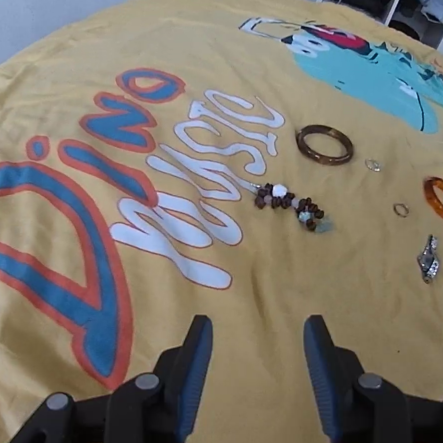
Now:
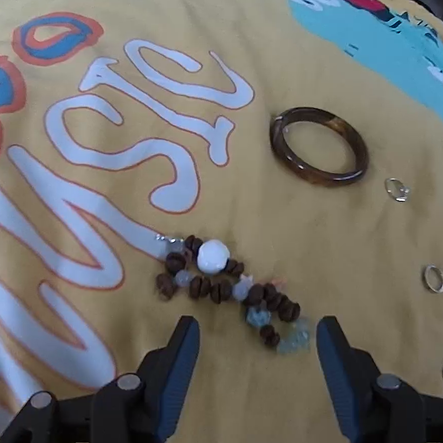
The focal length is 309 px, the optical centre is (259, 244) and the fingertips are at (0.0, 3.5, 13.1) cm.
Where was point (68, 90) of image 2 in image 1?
[182, 117]
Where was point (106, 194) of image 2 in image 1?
[225, 163]
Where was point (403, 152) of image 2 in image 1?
[376, 144]
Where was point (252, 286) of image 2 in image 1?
[300, 200]
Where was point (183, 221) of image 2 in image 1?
[262, 178]
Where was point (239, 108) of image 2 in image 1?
[278, 128]
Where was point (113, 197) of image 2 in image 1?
[228, 165]
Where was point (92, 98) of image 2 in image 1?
[200, 122]
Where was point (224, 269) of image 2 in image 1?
[286, 195]
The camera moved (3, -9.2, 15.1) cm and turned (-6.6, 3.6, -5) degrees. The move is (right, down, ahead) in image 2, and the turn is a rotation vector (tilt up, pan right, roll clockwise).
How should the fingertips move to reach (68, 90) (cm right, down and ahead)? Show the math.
In image 1: (182, 117)
Lens distortion: too large to triangulate
Estimated depth: about 15.5 cm
Right of the camera: about -12.5 cm
Down from the camera: about -10.0 cm
Offset = (right, down, depth) - fingertips = (-12.5, -10.0, 15.5) - (0.0, 3.5, 13.1) = (-12.5, -13.5, 2.4) cm
If I closed now, would that point be between the fingertips? no
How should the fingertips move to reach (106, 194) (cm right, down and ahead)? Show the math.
In image 1: (225, 163)
Lens distortion: too large to triangulate
Estimated depth: about 13.8 cm
Right of the camera: about -7.6 cm
Down from the camera: about -2.5 cm
Offset = (right, down, depth) - fingertips = (-7.6, -2.5, 13.8) - (0.0, 3.5, 13.1) = (-7.6, -6.0, 0.7) cm
If I closed now, would that point be between the fingertips? no
